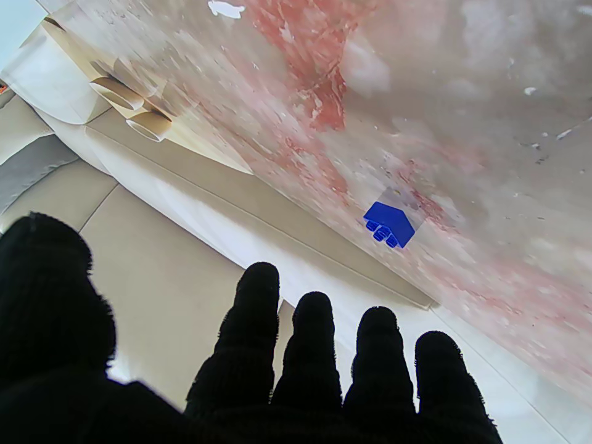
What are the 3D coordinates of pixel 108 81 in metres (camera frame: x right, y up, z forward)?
(-0.416, 0.311, 0.737)

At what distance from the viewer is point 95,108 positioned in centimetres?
72.3

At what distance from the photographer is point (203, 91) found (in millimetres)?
370

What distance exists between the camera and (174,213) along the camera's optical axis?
548mm

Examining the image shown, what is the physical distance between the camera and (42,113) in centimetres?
74.8

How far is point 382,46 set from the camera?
0.148m

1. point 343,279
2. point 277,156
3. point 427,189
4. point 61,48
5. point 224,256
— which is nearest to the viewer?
point 427,189

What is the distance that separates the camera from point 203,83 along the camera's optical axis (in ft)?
1.139

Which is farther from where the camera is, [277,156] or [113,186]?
[113,186]

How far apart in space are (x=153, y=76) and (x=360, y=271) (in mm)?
397

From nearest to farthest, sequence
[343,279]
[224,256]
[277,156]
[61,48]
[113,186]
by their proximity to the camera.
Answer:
[277,156]
[343,279]
[224,256]
[113,186]
[61,48]

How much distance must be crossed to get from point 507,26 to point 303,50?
0.107m

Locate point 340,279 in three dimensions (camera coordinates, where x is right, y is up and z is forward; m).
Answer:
(0.062, -0.080, 0.470)

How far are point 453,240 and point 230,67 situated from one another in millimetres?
219

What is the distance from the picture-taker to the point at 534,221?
0.563ft

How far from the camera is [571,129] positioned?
0.393ft

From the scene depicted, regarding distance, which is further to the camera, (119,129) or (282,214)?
(119,129)

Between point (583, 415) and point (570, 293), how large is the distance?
260mm

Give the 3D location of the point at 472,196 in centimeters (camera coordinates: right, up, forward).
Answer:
(9.9, 1.4, 19.2)

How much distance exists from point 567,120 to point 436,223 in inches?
5.32

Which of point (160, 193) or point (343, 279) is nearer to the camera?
point (343, 279)

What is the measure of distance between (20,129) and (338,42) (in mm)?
879

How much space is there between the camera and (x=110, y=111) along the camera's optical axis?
0.703m
